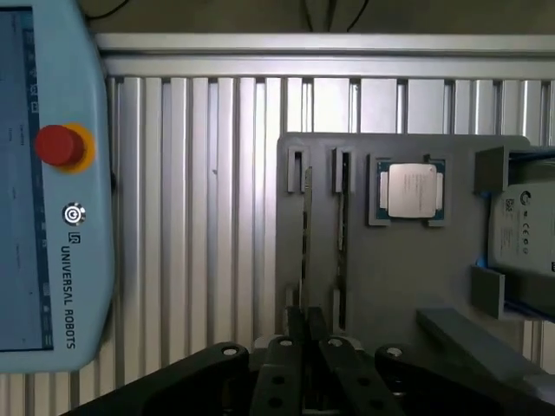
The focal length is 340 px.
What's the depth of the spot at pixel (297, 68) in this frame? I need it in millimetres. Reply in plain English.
From the viewpoint of this photo, the spot at pixel (297, 68) is 285 millimetres away.
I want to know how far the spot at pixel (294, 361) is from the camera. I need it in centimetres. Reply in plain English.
In this image, the depth of the spot at pixel (294, 361) is roughly 9.6 centimetres.
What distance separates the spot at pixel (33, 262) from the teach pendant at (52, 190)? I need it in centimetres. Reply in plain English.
The estimated distance from the teach pendant at (52, 190) to the spot at pixel (33, 262) is 5.9 centimetres.
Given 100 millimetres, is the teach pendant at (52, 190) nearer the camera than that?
Nope
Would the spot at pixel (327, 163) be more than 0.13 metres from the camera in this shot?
Yep
